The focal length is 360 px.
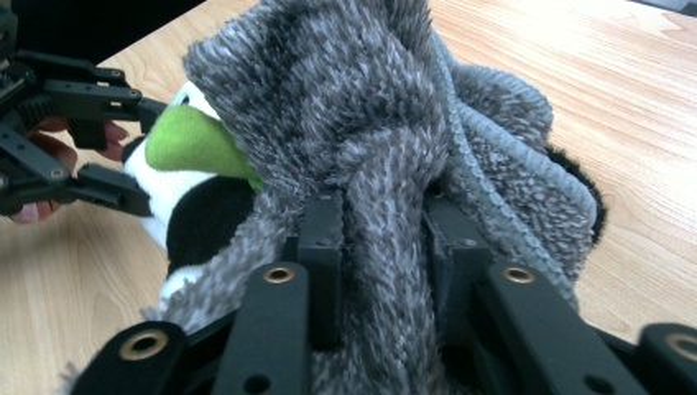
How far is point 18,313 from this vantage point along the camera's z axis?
0.846 feet

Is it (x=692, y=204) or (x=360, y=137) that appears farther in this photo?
(x=692, y=204)

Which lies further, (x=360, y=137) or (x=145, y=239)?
(x=145, y=239)

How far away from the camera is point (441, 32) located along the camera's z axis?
0.33 m

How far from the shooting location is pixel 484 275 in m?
0.07

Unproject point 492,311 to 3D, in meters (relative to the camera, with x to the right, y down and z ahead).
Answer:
(0.026, 0.020, 0.063)

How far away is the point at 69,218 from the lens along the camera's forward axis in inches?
11.87

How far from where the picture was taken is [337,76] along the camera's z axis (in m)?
0.09

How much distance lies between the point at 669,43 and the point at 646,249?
0.591 ft

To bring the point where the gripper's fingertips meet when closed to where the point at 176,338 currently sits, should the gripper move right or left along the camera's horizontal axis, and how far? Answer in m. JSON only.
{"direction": "left", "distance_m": 0.036}

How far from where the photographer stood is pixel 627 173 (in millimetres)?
216

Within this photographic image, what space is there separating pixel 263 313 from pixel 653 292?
0.21 metres

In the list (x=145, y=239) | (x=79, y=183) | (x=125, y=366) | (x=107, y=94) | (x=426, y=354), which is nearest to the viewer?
(x=125, y=366)

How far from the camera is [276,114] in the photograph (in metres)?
0.10

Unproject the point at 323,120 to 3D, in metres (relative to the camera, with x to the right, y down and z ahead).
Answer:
(-0.006, -0.019, 0.091)

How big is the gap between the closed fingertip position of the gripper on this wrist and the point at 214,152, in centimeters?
7.3

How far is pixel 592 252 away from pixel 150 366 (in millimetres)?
218

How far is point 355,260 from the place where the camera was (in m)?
0.08

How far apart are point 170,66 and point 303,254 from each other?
41.3 centimetres

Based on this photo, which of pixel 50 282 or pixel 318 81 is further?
pixel 50 282

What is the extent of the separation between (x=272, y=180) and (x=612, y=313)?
18.2 cm

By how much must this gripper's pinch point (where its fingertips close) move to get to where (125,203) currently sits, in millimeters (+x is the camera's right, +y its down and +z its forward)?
(-125, -3, 73)

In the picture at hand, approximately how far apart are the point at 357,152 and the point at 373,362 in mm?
49

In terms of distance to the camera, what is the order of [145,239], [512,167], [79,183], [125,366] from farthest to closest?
[145,239], [79,183], [512,167], [125,366]

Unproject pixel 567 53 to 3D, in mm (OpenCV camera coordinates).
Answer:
(175, -114, 282)

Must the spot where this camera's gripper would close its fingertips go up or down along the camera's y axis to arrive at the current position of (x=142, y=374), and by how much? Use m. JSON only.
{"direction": "down", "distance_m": 0.018}

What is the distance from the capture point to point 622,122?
9.31 inches
